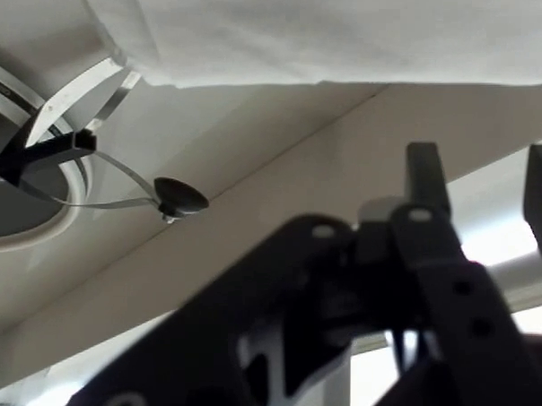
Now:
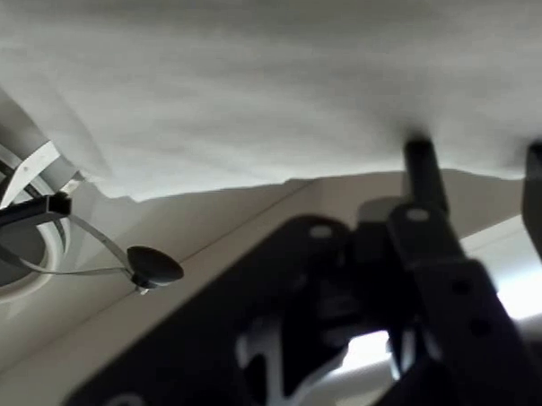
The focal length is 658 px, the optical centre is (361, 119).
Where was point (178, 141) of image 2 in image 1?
[229, 24]
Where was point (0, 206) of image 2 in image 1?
[26, 145]
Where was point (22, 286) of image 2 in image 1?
[44, 231]
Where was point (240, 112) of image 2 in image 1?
out of view
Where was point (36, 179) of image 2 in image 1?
[59, 120]
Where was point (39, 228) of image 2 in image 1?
[62, 167]
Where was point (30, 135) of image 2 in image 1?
[54, 75]
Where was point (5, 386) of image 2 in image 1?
[28, 333]
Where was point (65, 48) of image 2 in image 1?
out of view
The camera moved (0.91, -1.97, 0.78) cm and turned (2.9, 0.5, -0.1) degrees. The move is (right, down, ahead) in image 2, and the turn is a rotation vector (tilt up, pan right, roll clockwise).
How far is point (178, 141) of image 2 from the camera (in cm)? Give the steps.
Same point in image 1: (229, 24)
Lens distortion: small
Corrected for the turn = (229, 24) rotated by (-2.9, -0.5, 0.1) degrees = (224, 57)
Shift in y = 57 - 141 = -84 px
Pixels from centre = 57 - 119 = -62 px
Depth = (focal length * move down - pixels from centre * move ahead) / shift = (658 * (-1.97) - (-62) * 0.78) / (-84) = (-1296.26 - (-48.36)) / (-84) = -1247.9 / (-84) = 14.9 cm
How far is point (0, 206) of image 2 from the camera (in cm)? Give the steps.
Same point in image 1: (26, 145)
Lens distortion: small
Corrected for the turn = (26, 145) rotated by (-2.9, -0.5, 0.1) degrees = (18, 178)
Shift in y = 178 - 206 = -28 px
Pixels from centre = 178 - 119 = 59 px
Depth = (focal length * move down - pixels from centre * move ahead) / shift = (658 * (-1.97) - 59 * 0.78) / (-28) = (-1296.26 - 46.02) / (-28) = -1342.28 / (-28) = 47.9 cm
